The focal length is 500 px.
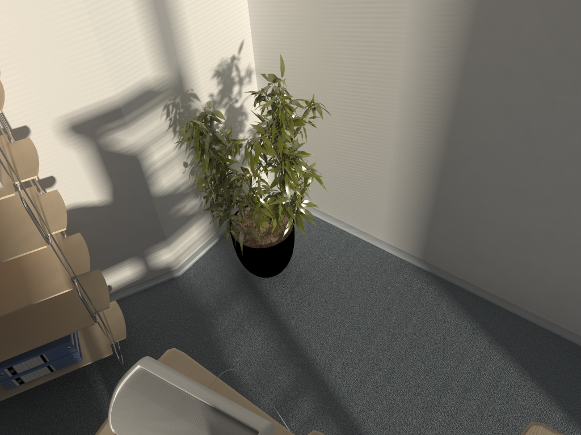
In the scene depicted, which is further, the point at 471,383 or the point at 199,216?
the point at 199,216

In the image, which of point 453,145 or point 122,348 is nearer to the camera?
point 453,145

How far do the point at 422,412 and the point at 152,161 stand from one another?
5.28 feet

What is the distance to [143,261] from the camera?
2590 millimetres

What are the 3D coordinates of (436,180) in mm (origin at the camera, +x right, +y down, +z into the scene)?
(663, -167, 2291)

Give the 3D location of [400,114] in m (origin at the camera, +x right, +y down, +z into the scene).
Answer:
(0.48, -0.45, 2.18)

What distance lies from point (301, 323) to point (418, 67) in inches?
51.4

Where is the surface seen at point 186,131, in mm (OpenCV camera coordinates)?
(-418, -350, 2033)

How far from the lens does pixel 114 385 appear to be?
231 centimetres

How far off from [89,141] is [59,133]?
0.12 m

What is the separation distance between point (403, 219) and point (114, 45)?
1.57 metres

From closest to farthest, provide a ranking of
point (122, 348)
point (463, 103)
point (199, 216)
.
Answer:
point (463, 103), point (122, 348), point (199, 216)

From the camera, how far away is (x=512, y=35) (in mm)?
1695

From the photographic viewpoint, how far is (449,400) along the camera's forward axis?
2180mm

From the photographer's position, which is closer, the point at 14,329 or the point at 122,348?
the point at 14,329

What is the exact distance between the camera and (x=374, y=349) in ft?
7.76

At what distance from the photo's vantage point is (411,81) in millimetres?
2048

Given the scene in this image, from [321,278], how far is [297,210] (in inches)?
19.8

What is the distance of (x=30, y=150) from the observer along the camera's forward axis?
1.71 metres

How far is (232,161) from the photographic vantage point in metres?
2.22

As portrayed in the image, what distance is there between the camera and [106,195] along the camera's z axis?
2.23 metres

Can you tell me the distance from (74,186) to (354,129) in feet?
4.21

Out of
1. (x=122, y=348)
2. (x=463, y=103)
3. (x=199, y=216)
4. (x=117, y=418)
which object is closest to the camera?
(x=117, y=418)
